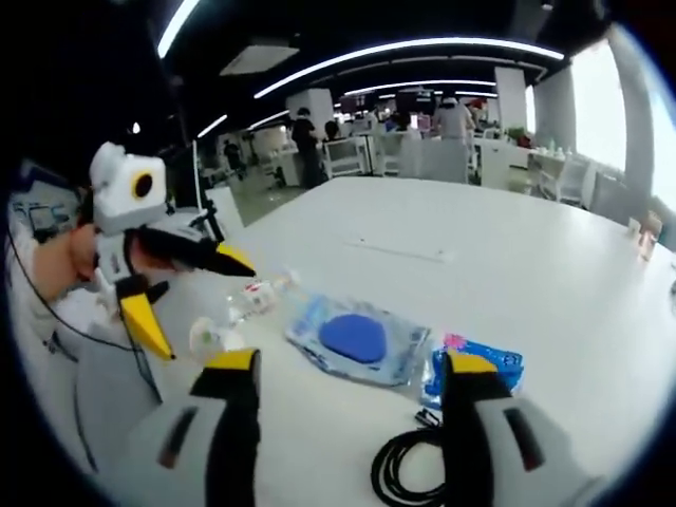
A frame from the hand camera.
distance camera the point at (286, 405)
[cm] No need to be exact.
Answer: It's about 25 centimeters away.
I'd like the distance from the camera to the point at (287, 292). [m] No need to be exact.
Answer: 0.44 meters from the camera.
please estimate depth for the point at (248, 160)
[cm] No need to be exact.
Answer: About 509 centimeters.
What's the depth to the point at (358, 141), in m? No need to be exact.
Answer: Around 2.85 meters.
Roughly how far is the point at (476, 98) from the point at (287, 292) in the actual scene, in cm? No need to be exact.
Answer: That's roughly 611 centimeters.
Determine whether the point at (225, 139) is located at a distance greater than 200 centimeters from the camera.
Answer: yes
